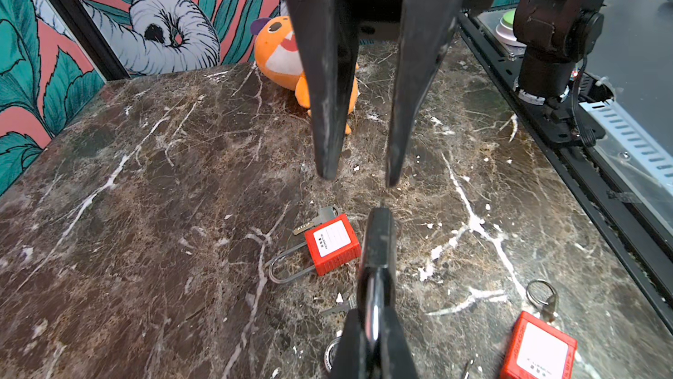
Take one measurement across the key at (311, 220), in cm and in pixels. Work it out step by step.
Physical size ≈ 5.1 cm
Edges: (293, 230), (336, 209)
Size in pixels = sqrt((336 - 293)^2 + (230 - 209)^2) = 48 px
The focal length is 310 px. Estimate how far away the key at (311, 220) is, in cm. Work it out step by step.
Depth = focal length * physical size / size in pixels = 310 * 5.1 / 48 = 32.9 cm
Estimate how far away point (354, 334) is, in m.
0.080
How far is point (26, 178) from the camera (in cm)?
42.7
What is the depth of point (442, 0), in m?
0.101
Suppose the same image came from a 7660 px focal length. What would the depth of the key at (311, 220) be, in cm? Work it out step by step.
Depth = focal length * physical size / size in pixels = 7660 * 5.1 / 48 = 813.9 cm
